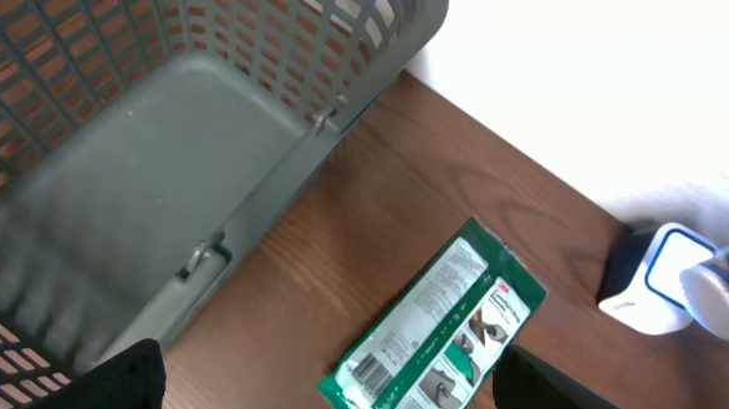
How far to go forward till I'm level with the teal packet at (403,383)?

Roughly 23.8 centimeters

how do i move the hand so it points straight at the teal packet at (403,383), left/right and up/down

Right 7.4 centimeters, down 26.7 centimeters

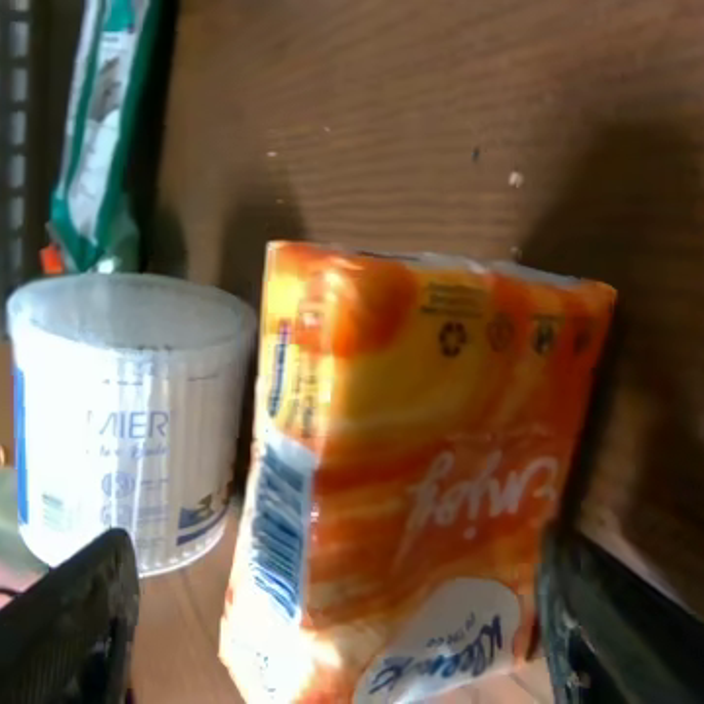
How far to go forward till I'm level with the green packet at (92,227)?

Roughly 26.2 centimeters

how do i move the hand so it points straight at the orange packet at (433,351), left/right and up/down

Right 1.4 centimeters, up 3.7 centimeters

